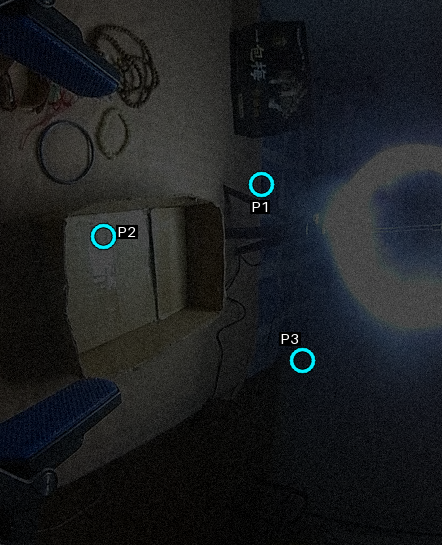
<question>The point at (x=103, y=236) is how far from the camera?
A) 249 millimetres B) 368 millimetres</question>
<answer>B) 368 millimetres</answer>
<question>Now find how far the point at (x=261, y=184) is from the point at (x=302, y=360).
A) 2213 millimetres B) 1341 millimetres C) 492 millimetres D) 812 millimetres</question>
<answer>B) 1341 millimetres</answer>
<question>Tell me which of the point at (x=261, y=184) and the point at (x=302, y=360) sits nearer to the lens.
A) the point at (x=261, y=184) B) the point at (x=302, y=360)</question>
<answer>A) the point at (x=261, y=184)</answer>
